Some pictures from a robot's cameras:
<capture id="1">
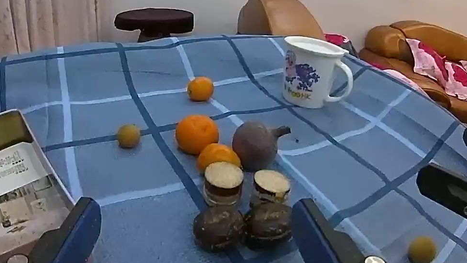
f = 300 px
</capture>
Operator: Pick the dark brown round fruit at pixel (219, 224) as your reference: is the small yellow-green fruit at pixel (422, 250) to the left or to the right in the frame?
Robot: right
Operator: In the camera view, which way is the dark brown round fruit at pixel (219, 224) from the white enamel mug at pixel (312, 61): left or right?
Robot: left
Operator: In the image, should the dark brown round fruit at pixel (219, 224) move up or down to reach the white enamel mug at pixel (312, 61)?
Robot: up
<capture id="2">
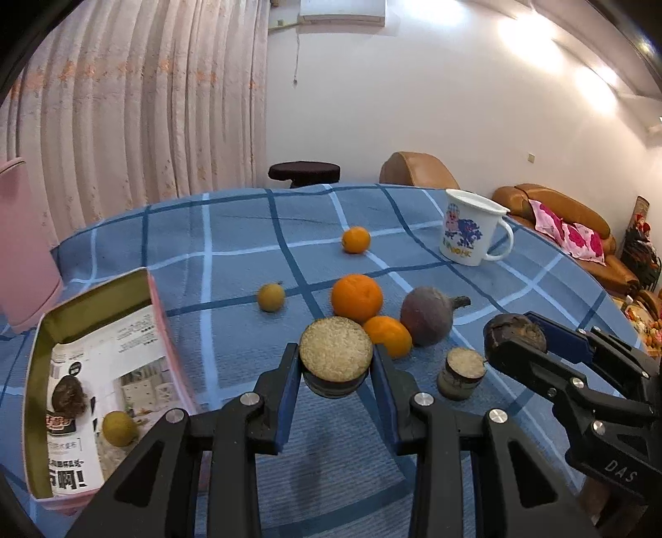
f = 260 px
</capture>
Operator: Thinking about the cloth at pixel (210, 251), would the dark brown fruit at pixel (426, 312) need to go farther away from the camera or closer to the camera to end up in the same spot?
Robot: farther
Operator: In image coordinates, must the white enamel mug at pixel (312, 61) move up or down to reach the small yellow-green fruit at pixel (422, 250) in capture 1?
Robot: down
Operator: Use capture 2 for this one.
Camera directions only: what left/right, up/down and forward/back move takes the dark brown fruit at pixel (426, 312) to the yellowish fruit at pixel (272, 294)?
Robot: 12.8 cm to the left, 1.4 cm up, 4.1 cm forward
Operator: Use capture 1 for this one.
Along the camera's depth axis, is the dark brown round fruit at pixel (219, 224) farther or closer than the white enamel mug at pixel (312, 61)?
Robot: closer
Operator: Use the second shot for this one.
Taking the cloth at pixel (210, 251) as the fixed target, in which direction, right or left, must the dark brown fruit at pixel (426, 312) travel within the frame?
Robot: left
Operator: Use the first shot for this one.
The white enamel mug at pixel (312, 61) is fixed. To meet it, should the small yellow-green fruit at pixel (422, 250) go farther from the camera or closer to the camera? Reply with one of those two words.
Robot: farther
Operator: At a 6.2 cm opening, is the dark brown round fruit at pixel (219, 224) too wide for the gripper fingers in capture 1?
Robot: no
